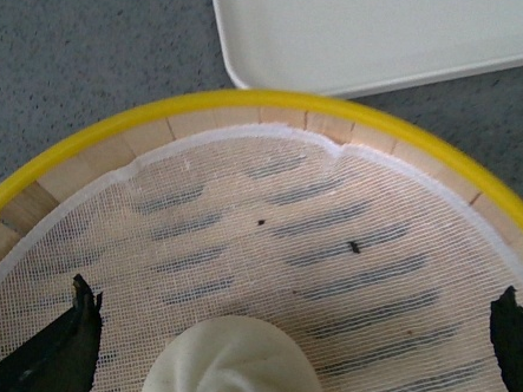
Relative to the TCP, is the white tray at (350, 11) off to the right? yes
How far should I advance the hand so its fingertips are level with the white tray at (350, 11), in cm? 20.3 centimeters
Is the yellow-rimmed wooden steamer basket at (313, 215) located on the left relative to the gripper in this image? no
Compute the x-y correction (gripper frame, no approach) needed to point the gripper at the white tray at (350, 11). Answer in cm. right 4.8 centimeters / up 3.8 centimeters
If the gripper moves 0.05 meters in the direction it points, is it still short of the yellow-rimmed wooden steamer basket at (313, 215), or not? yes
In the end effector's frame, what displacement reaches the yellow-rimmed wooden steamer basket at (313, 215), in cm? right 1.7 centimeters / down 2.3 centimeters / forward 8.3 centimeters
